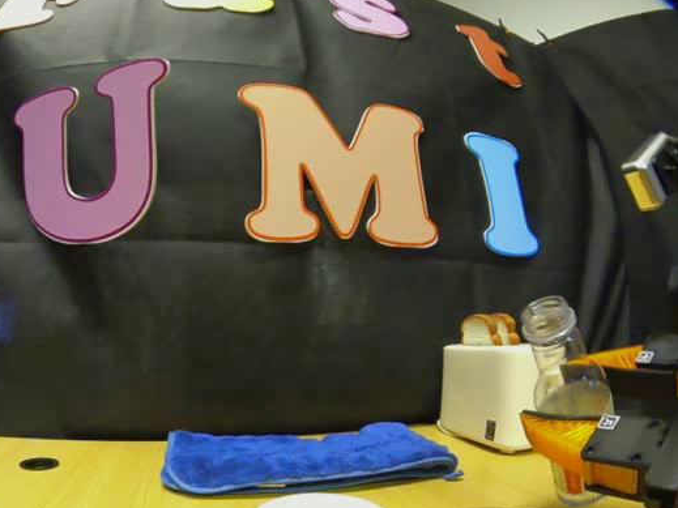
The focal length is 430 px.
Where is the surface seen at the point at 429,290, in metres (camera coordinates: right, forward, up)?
(0.155, 0.704, -0.063)

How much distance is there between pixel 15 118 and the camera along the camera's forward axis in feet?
1.724

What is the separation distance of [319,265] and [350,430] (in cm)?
30.5

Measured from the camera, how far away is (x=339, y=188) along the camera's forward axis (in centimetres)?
65.7

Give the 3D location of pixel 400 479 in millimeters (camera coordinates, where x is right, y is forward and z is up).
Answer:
(86, 405, -275)

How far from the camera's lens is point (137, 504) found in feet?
0.954

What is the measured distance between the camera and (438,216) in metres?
0.739

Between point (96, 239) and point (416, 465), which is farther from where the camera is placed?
point (96, 239)

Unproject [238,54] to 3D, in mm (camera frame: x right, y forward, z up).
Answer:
(-143, 671, 421)

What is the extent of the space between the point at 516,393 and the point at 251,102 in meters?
0.612

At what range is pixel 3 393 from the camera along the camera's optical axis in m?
0.441

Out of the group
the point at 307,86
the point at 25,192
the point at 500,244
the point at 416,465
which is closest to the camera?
the point at 416,465

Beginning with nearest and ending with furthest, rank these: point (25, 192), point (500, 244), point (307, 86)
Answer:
1. point (25, 192)
2. point (307, 86)
3. point (500, 244)

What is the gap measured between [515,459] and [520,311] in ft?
1.218

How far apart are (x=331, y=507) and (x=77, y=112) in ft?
2.223

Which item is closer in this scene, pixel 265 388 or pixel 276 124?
pixel 265 388

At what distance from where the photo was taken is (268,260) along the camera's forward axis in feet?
2.007

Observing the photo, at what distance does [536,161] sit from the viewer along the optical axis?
2.997ft

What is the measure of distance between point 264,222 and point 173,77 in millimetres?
330

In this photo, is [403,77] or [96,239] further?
[403,77]

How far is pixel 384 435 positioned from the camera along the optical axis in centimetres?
49.6

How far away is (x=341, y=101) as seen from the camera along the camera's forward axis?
714mm

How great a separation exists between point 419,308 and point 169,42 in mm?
684
